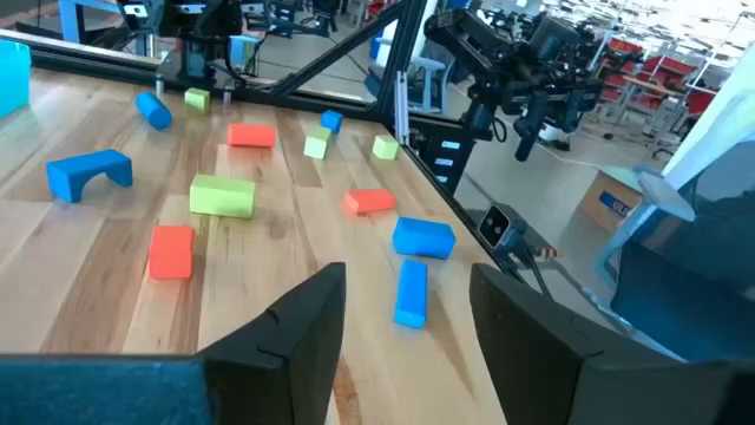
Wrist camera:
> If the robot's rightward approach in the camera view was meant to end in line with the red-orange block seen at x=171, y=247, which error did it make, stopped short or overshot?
overshot
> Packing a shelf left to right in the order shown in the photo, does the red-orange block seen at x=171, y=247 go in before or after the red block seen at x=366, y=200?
before
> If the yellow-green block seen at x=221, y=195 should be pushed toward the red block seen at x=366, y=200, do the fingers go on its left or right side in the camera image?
left
